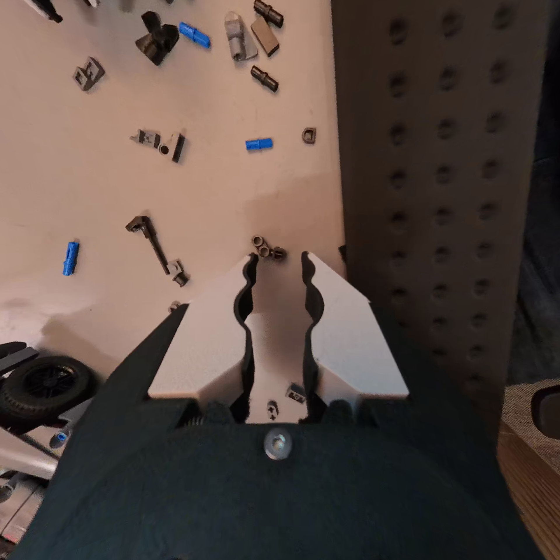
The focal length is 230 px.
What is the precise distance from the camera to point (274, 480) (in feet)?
0.144

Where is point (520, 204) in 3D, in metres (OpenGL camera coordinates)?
(0.130, 0.041, -0.126)

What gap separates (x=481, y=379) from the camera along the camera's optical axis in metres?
0.154

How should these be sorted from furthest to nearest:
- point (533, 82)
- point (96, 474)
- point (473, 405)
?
1. point (473, 405)
2. point (533, 82)
3. point (96, 474)

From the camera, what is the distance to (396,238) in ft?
0.439

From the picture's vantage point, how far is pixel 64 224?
0.158 meters

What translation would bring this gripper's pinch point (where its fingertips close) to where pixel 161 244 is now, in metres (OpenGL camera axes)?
(-0.081, 0.009, -0.008)

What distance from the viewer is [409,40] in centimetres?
11.1

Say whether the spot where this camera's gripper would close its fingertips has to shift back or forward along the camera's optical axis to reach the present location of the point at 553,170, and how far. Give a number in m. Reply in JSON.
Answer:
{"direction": "forward", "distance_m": 0.053}

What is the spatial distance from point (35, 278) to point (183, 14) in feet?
0.634

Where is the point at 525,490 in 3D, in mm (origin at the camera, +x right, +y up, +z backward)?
(400, -343, -383)

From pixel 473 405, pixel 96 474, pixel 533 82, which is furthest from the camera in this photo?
pixel 473 405

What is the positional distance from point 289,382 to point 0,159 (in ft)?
0.804

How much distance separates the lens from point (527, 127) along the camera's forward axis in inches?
4.63

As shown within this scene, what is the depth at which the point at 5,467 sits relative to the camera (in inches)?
5.26

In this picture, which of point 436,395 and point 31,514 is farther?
point 31,514

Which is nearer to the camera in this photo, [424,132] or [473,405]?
[424,132]

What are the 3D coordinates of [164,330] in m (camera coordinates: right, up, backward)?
(-0.040, -0.018, -0.081)

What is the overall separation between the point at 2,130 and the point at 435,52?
248mm

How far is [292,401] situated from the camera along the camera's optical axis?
187mm

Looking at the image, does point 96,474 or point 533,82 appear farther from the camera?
point 533,82

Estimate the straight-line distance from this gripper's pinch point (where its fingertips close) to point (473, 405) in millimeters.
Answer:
165

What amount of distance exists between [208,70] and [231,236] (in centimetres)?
9.4

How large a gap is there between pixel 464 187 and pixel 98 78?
0.704ft

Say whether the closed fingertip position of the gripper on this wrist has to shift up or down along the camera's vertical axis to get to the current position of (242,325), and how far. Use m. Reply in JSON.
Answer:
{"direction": "down", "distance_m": 0.032}

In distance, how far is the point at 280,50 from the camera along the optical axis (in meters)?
0.130

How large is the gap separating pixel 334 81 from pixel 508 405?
1.454 meters
